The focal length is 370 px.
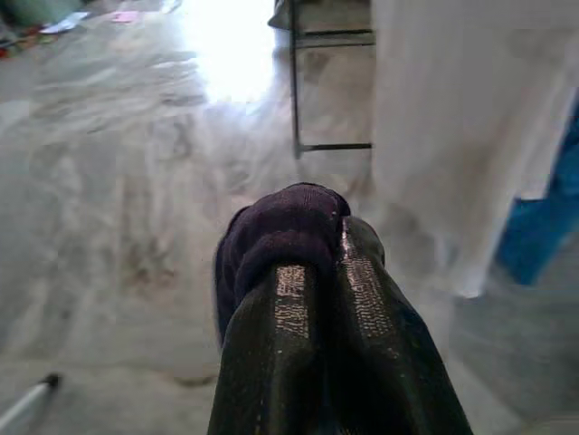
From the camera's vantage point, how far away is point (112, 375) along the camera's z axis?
78.2cm

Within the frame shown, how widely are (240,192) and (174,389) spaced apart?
523 millimetres

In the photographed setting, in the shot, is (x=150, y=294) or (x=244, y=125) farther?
(x=244, y=125)

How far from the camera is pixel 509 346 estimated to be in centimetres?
79.4

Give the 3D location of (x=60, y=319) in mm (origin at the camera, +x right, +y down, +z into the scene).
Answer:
(-537, 229, 843)

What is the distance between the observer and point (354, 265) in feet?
0.233

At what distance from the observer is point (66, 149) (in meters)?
1.204

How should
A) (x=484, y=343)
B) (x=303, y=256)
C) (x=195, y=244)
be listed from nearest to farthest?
(x=303, y=256) < (x=484, y=343) < (x=195, y=244)

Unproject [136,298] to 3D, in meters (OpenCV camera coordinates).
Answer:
(-0.370, 0.186, 0.862)

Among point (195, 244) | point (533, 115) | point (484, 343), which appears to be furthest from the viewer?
point (195, 244)

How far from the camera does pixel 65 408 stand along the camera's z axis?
75.5 cm

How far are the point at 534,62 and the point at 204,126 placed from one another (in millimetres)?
1027

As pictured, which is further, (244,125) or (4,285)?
(244,125)

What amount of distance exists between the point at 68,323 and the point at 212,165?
1.838 feet

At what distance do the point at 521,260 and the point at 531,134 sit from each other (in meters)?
0.446

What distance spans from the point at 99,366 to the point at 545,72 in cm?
92.5

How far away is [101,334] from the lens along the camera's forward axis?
82.1 cm

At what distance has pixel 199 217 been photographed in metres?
1.001

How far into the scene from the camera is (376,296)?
0.064 meters

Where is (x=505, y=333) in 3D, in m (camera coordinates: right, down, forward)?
(0.458, 0.248, 0.808)

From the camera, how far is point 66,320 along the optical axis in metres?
0.841

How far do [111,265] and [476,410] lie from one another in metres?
0.868

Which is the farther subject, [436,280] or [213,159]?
[213,159]
